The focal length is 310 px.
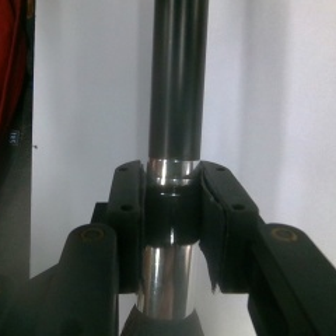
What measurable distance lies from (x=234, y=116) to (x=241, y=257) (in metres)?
0.092

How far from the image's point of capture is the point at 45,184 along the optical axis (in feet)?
0.541

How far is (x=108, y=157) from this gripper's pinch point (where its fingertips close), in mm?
58

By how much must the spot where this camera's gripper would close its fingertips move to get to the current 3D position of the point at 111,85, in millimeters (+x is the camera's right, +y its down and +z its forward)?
(-29, -49, 45)

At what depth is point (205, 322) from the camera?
16.4cm

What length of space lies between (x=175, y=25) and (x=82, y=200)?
0.375ft

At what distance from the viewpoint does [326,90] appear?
0.485 ft

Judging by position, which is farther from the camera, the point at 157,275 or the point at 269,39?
the point at 269,39

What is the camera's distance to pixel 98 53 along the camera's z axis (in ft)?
0.513

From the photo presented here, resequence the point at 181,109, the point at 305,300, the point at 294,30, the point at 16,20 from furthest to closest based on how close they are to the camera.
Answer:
the point at 16,20 > the point at 294,30 > the point at 181,109 > the point at 305,300

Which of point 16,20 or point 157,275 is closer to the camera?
point 157,275

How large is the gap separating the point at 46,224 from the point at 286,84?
0.475 ft

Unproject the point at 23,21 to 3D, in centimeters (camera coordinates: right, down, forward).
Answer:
(-11.8, -11.9, 23.7)

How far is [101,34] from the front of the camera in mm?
156

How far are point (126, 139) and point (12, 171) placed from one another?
0.120 m

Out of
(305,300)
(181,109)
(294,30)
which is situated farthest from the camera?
(294,30)

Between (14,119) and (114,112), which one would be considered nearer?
(114,112)

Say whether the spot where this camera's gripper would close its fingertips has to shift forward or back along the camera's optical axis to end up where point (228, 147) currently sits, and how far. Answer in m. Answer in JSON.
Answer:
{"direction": "forward", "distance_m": 0.042}

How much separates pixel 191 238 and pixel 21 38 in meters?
0.231

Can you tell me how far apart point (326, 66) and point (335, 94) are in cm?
1.4

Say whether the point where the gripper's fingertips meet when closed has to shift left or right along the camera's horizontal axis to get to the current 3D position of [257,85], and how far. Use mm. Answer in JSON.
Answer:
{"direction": "right", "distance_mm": 43}

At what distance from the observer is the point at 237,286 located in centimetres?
7.5

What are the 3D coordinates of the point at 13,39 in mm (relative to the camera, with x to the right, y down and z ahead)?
(-120, -100, 226)

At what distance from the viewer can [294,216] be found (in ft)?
0.506

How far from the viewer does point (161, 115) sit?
7.8cm

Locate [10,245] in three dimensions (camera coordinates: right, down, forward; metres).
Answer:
(-0.115, 0.057, 0.213)

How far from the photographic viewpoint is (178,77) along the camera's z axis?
0.250 feet
